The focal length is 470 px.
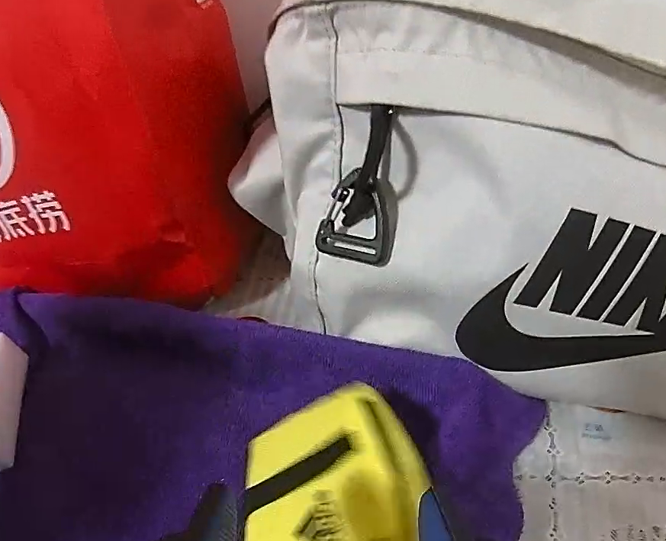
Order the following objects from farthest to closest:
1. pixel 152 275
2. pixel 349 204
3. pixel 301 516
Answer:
pixel 152 275 → pixel 349 204 → pixel 301 516

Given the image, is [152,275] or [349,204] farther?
[152,275]

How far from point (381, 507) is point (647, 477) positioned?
137 mm

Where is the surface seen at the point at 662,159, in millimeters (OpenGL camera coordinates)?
(124, 50, -145)

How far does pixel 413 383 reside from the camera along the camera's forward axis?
185 millimetres

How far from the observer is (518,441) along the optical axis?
0.600 feet

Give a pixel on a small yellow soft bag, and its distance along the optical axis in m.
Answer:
(336,536), 0.144 m

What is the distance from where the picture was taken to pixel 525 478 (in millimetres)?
178

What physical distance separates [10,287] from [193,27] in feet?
0.678

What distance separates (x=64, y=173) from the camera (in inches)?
7.99

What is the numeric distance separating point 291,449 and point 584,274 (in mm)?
134

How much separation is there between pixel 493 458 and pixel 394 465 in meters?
0.042

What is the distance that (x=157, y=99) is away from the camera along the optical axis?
19.3 cm

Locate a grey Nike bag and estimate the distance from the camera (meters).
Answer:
[555, 223], 0.159 meters

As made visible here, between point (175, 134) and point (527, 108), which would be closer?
point (527, 108)

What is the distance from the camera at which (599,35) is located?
0.146m

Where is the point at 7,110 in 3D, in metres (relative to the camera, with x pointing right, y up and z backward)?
(-0.151, 0.087, -0.177)

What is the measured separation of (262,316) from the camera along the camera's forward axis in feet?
0.892

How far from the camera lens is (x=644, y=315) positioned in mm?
158
